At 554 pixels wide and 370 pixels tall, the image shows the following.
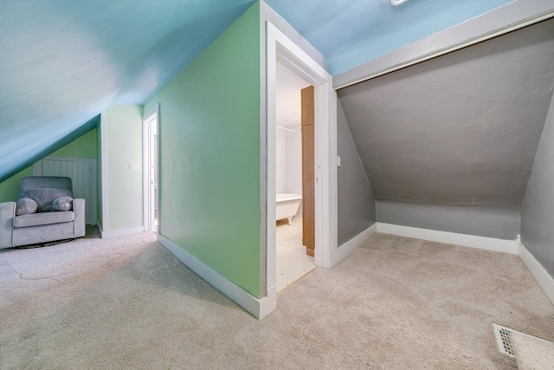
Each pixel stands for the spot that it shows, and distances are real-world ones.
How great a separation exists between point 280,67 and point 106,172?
294 centimetres

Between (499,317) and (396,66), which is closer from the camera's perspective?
(499,317)

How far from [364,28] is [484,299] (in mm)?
2235

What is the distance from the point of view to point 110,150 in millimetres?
2910

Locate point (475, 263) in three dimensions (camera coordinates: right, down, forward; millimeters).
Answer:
(2042, 810, 1960)

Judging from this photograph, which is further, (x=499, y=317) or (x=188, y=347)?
(x=499, y=317)

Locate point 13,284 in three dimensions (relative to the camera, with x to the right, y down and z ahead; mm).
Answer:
(-2225, 840, 1609)

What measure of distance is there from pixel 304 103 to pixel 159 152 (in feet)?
6.47

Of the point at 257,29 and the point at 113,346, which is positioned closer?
the point at 113,346

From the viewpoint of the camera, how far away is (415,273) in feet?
5.95

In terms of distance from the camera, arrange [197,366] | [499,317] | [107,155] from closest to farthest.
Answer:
[197,366]
[499,317]
[107,155]

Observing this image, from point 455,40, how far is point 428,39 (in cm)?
17

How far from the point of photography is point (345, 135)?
2.16m

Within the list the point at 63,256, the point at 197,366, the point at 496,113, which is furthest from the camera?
the point at 63,256

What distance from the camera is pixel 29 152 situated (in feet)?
7.79

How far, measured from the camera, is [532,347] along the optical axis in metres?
0.93

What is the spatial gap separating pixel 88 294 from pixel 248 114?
184 cm

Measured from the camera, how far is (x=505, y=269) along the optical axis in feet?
6.00

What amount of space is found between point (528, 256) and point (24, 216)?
18.4 feet

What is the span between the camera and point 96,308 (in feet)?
4.32

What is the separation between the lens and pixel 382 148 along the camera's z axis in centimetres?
220

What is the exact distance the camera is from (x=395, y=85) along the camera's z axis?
1696mm

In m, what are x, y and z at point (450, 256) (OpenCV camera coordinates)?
(1.95, 0.81, 2.14)
